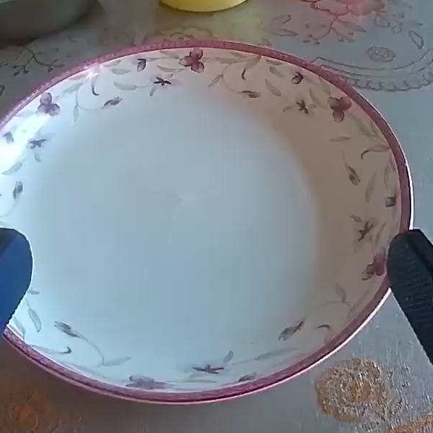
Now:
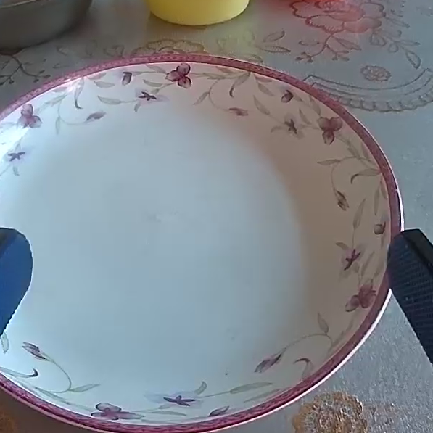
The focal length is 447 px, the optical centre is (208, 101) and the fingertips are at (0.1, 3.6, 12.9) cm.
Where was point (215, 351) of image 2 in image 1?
[239, 321]
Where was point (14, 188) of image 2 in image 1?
[36, 174]
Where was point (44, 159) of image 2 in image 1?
[64, 146]
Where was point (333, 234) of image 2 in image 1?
[347, 207]
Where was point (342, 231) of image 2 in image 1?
[354, 204]
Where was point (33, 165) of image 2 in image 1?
[54, 152]
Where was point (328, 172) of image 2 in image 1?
[340, 149]
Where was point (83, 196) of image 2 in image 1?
[104, 180]
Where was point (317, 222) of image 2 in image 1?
[330, 196]
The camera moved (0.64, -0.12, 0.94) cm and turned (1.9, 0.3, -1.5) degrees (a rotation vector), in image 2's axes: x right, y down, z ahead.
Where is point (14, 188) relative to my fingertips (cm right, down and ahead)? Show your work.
Same point in image 1: (36, 174)
Lens distortion: too large to triangulate
Depth by eye ≈ 20.7 cm
Right of the camera ≈ -9.8 cm
Down from the camera ≈ 4.4 cm
Offset = (right, down, depth) - fingertips = (-9.8, 4.4, 20.7) - (0.1, 3.6, 12.9) = (-9.9, 0.8, 7.8) cm
Is that point where the fingertips would close? no
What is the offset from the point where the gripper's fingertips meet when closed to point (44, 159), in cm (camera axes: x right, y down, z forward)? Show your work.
Same point in image 1: (64, 146)
Lens distortion: too large to triangulate
Depth by eye ≈ 22.5 cm
Right of the camera ≈ -8.7 cm
Down from the camera ≈ 3.1 cm
Offset = (right, down, depth) - fingertips = (-8.7, 3.1, 22.5) - (0.1, 3.6, 12.9) = (-8.8, -0.5, 9.6) cm
Is that point where the fingertips would close? no
